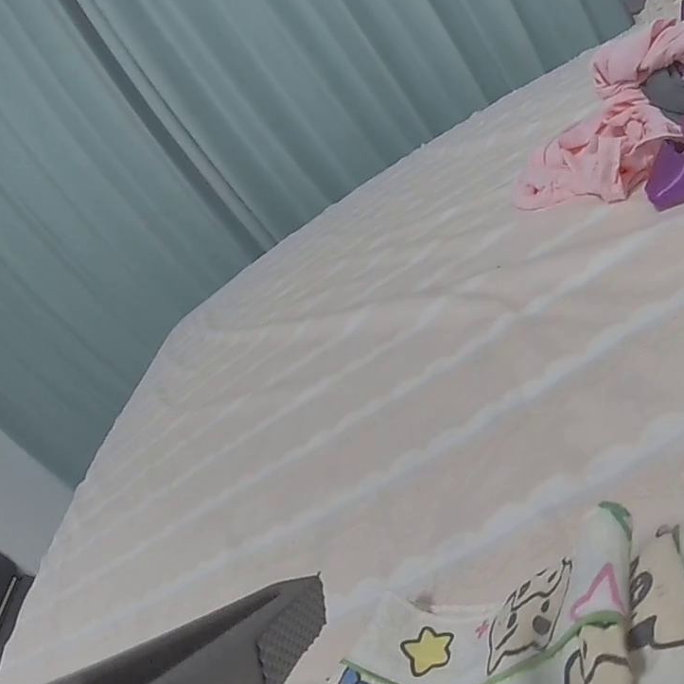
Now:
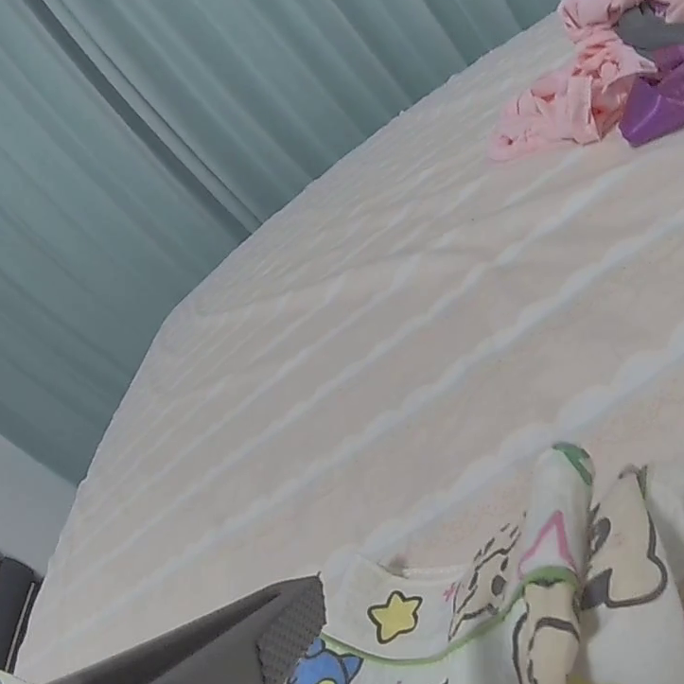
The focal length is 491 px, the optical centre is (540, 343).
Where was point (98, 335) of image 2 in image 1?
[102, 336]
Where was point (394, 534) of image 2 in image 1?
[420, 571]
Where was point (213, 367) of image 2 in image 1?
[226, 385]
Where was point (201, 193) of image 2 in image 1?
[216, 206]
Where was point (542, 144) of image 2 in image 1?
[568, 197]
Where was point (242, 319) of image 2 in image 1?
[257, 339]
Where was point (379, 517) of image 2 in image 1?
[407, 553]
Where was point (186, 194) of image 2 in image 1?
[202, 205]
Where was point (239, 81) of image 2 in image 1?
[264, 99]
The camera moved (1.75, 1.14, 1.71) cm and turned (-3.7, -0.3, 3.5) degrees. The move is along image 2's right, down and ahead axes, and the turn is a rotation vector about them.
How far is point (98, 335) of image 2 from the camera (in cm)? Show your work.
Match in image 1: (102, 336)
Lens distortion: too large to triangulate
Depth by eye ≈ 143.5 cm
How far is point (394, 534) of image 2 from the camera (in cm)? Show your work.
Match in image 1: (420, 571)
Lens distortion: too large to triangulate
Depth by eye ≈ 21.4 cm
